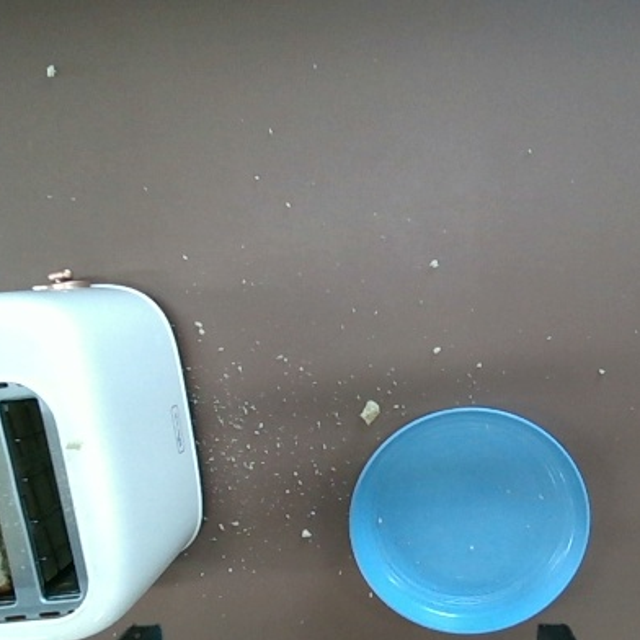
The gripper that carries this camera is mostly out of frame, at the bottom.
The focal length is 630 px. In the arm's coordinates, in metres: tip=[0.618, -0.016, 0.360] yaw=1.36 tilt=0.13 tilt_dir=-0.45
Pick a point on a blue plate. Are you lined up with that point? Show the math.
Blue plate: at (469, 505)
Going straight down, the gripper lands at: (393, 380)
Gap right in the picture ≈ 0.063 m
Gap up in the picture ≈ -0.107 m
Picture right, in the arm's axes = (cos(yaw), sin(yaw)) = (cos(1.36), sin(1.36)) = (0.209, 0.978)
Picture up, in the arm's axes = (-sin(yaw), cos(yaw)) = (-0.978, 0.209)
Move = gap right × picture right + gap up × picture up = 0.063 × (0.209, 0.978) + (-0.107) × (-0.978, 0.209) = (0.118, 0.039) m
Target = tip + move = (0.618, -0.016) + (0.118, 0.039) = (0.736, 0.023) m
Length of the move = √(0.118² + 0.039²) = 0.124 m
Lined up (within 0.02 m)? 0.124 ≥ 0.02, so no
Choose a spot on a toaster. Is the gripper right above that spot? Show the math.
Toaster: at (66, 374)
Going straight down, the gripper lands at: (393, 380)
Gap right in the picture ≈ -0.186 m
Gap up in the picture ≈ 0.035 m
Picture right, in the arm's axes = (cos(yaw), sin(yaw)) = (cos(1.36), sin(1.36)) = (0.209, 0.978)
Picture up, in the arm's axes = (-sin(yaw), cos(yaw)) = (-0.978, 0.209)
Move = gap right × picture right + gap up × picture up = -0.186 × (0.209, 0.978) + 0.035 × (-0.978, 0.209) = (-0.073, -0.175) m
Target = tip + move = (0.618, -0.016) + (-0.073, -0.175) = (0.545, -0.191) m
Length of the move = √((-0.073)² + (-0.175)²) = 0.190 m
Lined up (within 0.02 m)? 0.190 ≥ 0.02, so no
